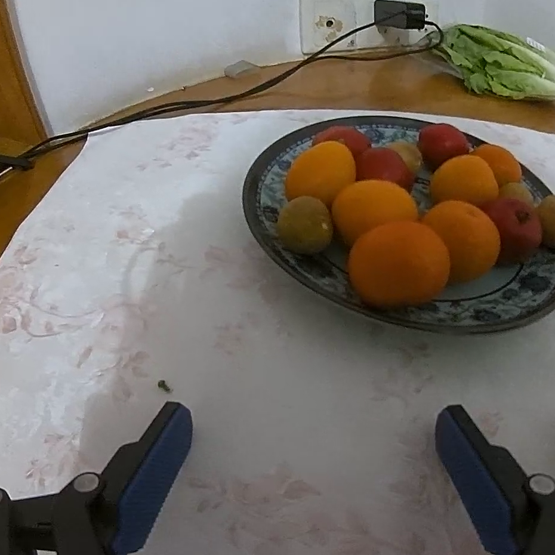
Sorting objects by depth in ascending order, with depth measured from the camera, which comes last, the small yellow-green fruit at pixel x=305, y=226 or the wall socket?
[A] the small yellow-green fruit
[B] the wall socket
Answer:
B
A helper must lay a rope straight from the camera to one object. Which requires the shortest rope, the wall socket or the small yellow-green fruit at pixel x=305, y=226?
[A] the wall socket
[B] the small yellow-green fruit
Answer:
B
